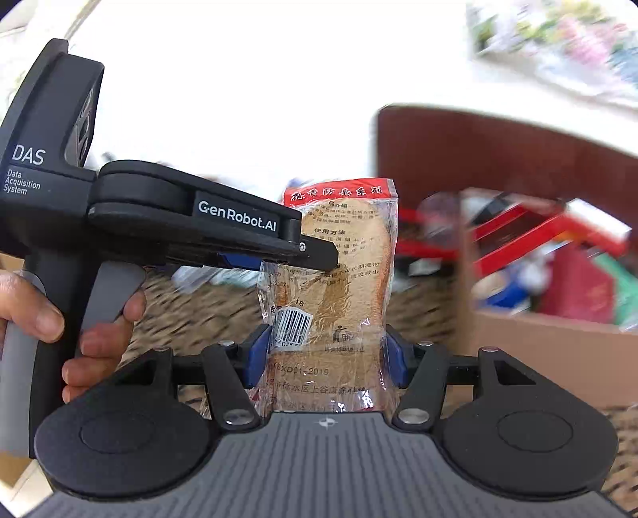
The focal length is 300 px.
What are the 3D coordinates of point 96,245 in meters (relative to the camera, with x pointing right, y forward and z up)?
(-0.088, 0.088, 0.005)

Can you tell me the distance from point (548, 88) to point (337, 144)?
1.289 feet

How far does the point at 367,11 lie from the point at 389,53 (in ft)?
0.290

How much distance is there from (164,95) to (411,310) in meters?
0.730

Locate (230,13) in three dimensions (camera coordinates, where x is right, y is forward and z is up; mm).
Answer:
(-200, 428, 505)

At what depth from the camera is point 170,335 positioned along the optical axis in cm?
34.4

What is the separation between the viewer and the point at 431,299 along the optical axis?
0.388 meters

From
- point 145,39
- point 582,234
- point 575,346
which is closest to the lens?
point 575,346

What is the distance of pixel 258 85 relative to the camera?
0.497 m

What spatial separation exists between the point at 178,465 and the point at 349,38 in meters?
0.552

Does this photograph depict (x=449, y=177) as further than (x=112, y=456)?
Yes

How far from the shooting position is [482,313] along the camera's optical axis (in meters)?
0.194

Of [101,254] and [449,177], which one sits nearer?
[101,254]

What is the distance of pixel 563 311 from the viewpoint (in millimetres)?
176

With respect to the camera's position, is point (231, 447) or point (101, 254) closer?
point (231, 447)

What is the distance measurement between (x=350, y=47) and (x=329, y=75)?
6.4cm

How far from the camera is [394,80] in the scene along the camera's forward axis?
41.6 cm

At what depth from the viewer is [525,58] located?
29.0 centimetres

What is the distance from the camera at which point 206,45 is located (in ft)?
1.578

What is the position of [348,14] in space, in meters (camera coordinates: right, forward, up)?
(0.035, 0.377, 0.417)

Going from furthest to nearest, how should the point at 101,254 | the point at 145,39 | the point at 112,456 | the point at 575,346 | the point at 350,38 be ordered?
the point at 145,39 > the point at 350,38 > the point at 575,346 > the point at 101,254 > the point at 112,456

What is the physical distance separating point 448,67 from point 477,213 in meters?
0.240

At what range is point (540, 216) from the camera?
290mm
